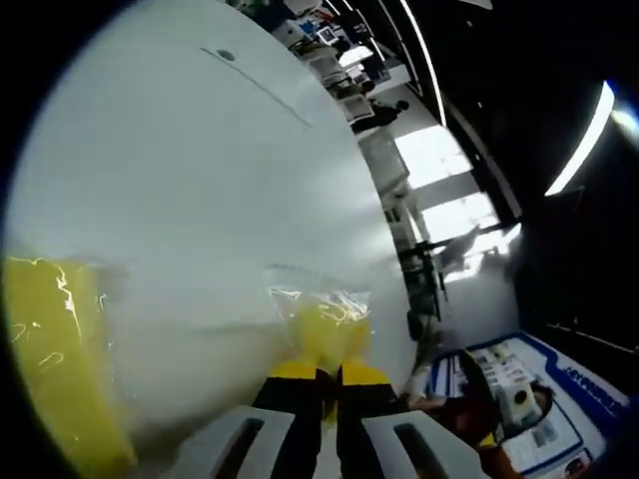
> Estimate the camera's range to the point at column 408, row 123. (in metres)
It's about 3.139 metres away.
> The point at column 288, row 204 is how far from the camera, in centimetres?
21.0 centimetres.
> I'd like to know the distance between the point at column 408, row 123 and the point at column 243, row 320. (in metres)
roughly 4.210 metres
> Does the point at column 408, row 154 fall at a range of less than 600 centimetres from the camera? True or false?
true
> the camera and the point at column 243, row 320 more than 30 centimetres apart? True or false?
false
